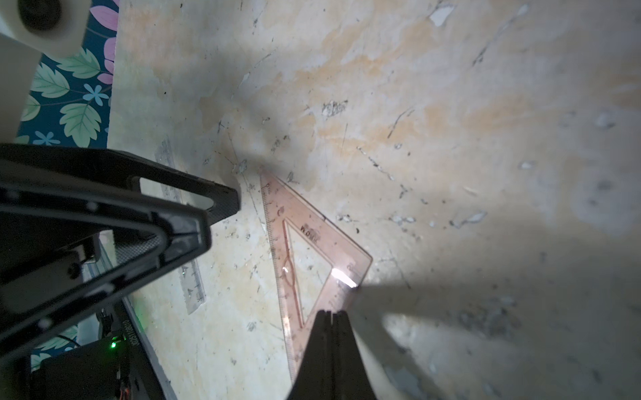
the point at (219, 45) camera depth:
17cm
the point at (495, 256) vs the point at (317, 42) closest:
the point at (495, 256)
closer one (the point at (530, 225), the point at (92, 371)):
the point at (530, 225)
